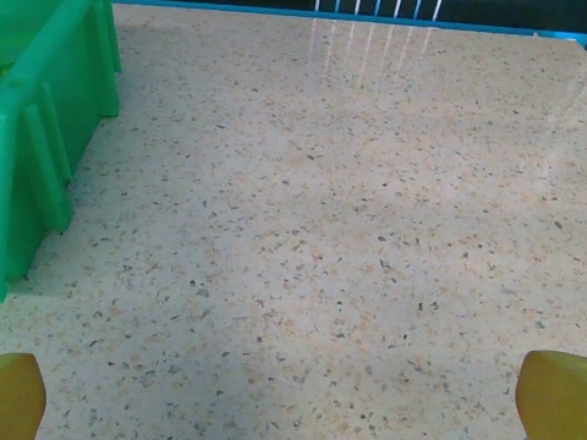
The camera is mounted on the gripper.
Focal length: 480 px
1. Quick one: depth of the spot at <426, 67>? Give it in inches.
~14.2 in
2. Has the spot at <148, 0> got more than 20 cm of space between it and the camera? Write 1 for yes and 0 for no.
1
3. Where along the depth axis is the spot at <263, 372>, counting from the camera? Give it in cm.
~18.5 cm
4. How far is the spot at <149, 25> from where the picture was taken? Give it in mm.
~363 mm
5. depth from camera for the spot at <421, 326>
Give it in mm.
~206 mm
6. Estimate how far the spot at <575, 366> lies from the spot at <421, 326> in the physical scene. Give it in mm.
~124 mm
